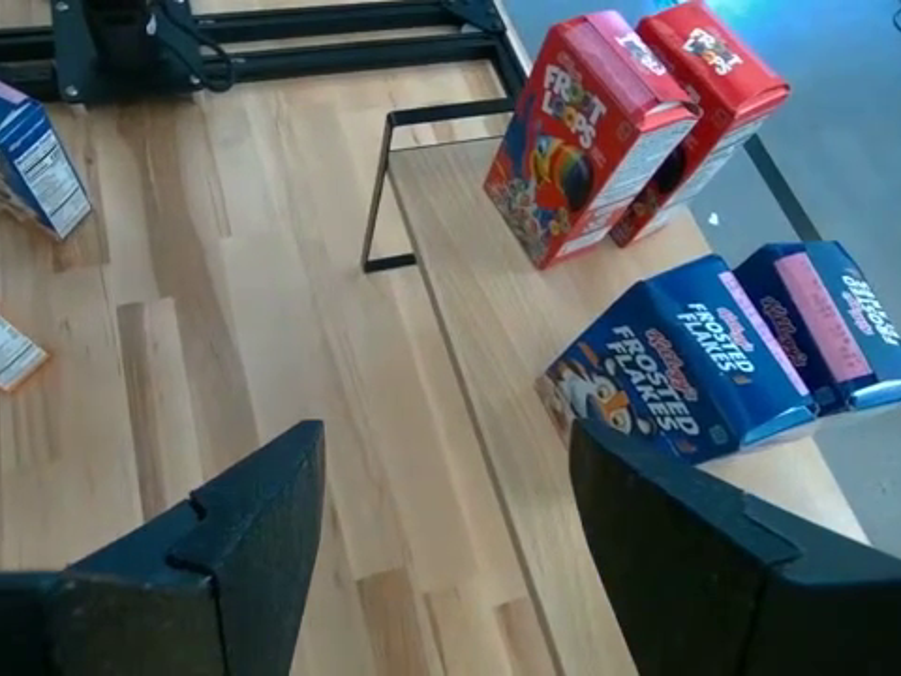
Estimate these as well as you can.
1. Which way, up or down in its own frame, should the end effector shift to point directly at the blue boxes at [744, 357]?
down
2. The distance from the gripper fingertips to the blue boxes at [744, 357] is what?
roughly 16.5cm
